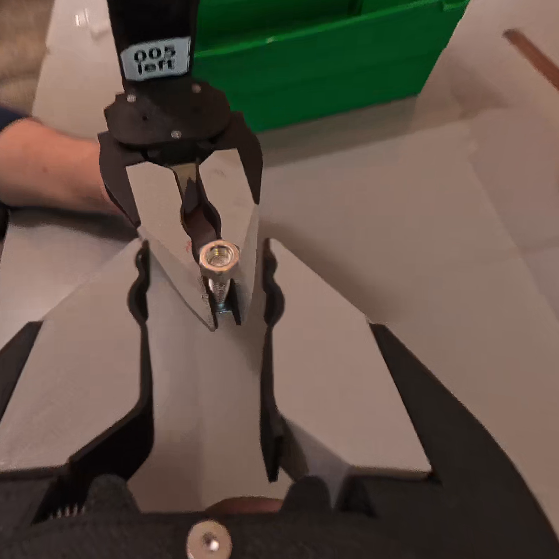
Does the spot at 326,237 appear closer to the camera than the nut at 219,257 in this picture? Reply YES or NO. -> NO
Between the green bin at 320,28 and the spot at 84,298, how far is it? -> About 337 millimetres, straight-line.
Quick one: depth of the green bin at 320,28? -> Estimated at 338 millimetres.
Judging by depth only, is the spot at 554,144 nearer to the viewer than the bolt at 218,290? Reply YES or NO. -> NO
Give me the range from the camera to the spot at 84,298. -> Roughly 93 millimetres.
